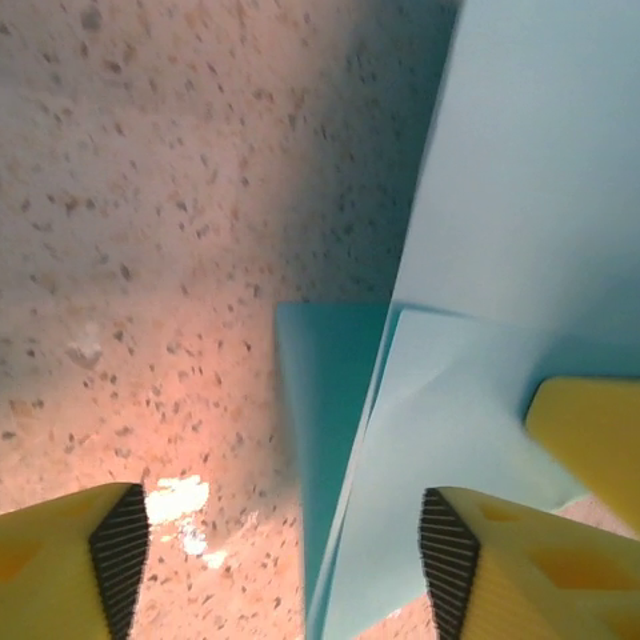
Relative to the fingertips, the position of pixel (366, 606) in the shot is lower.
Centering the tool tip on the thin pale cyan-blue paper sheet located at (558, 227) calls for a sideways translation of 0.067 meters to the right.
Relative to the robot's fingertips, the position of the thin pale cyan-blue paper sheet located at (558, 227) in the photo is higher.
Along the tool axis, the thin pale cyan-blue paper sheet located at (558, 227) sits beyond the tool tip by 0.058 meters.
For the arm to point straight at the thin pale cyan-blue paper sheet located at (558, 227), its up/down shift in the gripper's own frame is 0.035 meters up.
